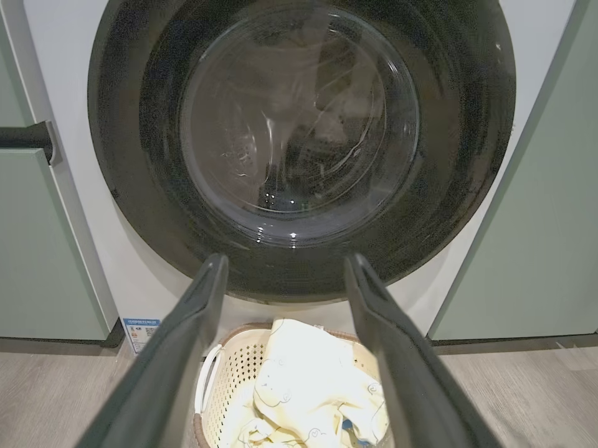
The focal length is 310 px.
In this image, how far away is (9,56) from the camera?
0.31m

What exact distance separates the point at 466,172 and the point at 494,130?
0.06m

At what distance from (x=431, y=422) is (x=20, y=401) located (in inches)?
33.49

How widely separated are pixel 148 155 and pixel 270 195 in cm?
17.7

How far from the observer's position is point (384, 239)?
1.471 feet

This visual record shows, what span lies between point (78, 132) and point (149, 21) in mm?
178

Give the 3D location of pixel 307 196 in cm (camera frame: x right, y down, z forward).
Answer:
(1.1, -4.1, 47.0)

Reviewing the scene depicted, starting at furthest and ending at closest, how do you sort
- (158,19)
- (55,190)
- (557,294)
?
1. (557,294)
2. (55,190)
3. (158,19)

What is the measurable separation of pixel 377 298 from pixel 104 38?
13.83 inches

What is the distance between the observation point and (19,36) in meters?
0.30

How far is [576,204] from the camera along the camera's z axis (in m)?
0.48

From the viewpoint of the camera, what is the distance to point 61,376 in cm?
62.1

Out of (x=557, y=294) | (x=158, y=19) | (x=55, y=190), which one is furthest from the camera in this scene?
(x=557, y=294)

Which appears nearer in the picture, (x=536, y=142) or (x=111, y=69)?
(x=111, y=69)

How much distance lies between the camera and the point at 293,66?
366 millimetres

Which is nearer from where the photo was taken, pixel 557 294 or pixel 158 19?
pixel 158 19

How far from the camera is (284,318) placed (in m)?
0.57

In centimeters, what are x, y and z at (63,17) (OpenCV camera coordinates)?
(-24.3, -21.4, 28.7)

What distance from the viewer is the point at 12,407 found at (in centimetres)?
56.0

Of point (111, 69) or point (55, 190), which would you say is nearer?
point (111, 69)

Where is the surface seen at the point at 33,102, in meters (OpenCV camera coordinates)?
(-0.324, -0.148, 0.344)

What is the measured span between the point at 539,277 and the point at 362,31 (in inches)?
21.41

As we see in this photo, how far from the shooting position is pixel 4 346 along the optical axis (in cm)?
66.7
